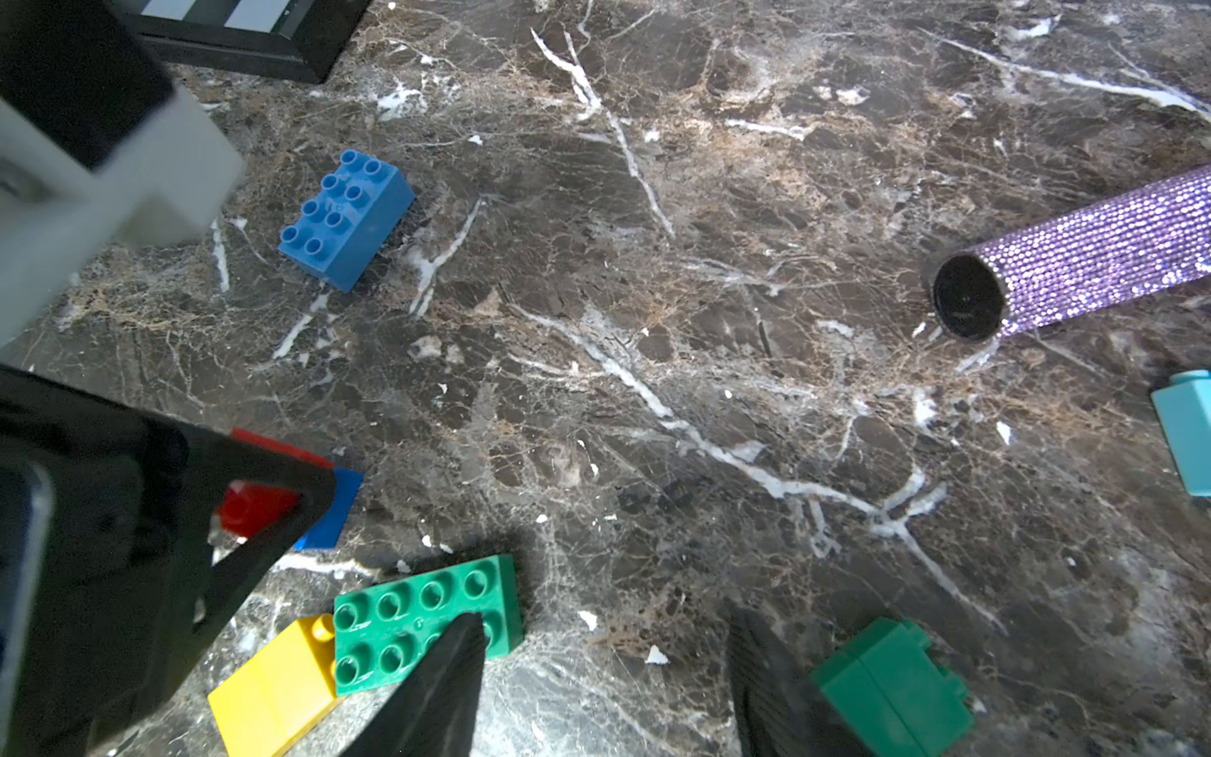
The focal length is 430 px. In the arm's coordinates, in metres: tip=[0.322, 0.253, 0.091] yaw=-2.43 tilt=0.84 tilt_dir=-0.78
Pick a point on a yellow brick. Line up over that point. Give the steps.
Yellow brick: pixel (275, 698)
Going straight down, the gripper lands at: (619, 603)
Offset right in the picture ~ -0.127 m
Offset up in the picture ~ -0.031 m
Picture right, in the arm's axes = (cos(yaw), sin(yaw)) = (cos(-2.43), sin(-2.43)) = (-0.757, -0.653)
Picture up, in the arm's axes = (-sin(yaw), cos(yaw)) = (0.653, -0.757)
Move = offset right * picture right + offset up * picture up = -0.127 * (-0.757, -0.653) + (-0.031) * (0.653, -0.757) = (0.076, 0.106) m
Target = tip + move = (0.322, 0.253) + (0.076, 0.106) = (0.398, 0.359) m
Distance to move = sqrt(0.076**2 + 0.106**2) = 0.130 m
Lined up before the move (within 0.02 m)? 0.130 >= 0.02, so no
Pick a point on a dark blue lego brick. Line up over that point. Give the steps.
Dark blue lego brick: pixel (321, 537)
Going straight down, the gripper lands at: (619, 603)
Offset right in the picture ~ -0.122 m
Offset up in the picture ~ 0.022 m
Picture right, in the arm's axes = (cos(yaw), sin(yaw)) = (cos(-2.43), sin(-2.43)) = (-0.757, -0.653)
Picture up, in the arm's axes = (-sin(yaw), cos(yaw)) = (0.653, -0.757)
Move = offset right * picture right + offset up * picture up = -0.122 * (-0.757, -0.653) + 0.022 * (0.653, -0.757) = (0.107, 0.063) m
Target = tip + move = (0.322, 0.253) + (0.107, 0.063) = (0.429, 0.316) m
Distance to move = sqrt(0.107**2 + 0.063**2) = 0.124 m
Lined up before the move (within 0.02 m)? 0.124 >= 0.02, so no
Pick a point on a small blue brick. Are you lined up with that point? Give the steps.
Small blue brick: pixel (347, 222)
Going straight down, the gripper lands at: (619, 603)
Offset right in the picture ~ -0.132 m
Offset up in the picture ~ 0.158 m
Picture right, in the arm's axes = (cos(yaw), sin(yaw)) = (cos(-2.43), sin(-2.43)) = (-0.757, -0.653)
Picture up, in the arm's axes = (-sin(yaw), cos(yaw)) = (0.653, -0.757)
Move = offset right * picture right + offset up * picture up = -0.132 * (-0.757, -0.653) + 0.158 * (0.653, -0.757) = (0.203, -0.033) m
Target = tip + move = (0.322, 0.253) + (0.203, -0.033) = (0.525, 0.220) m
Distance to move = sqrt(0.203**2 + (-0.033)**2) = 0.206 m
Lined up (within 0.02 m)? 0.206 >= 0.02, so no
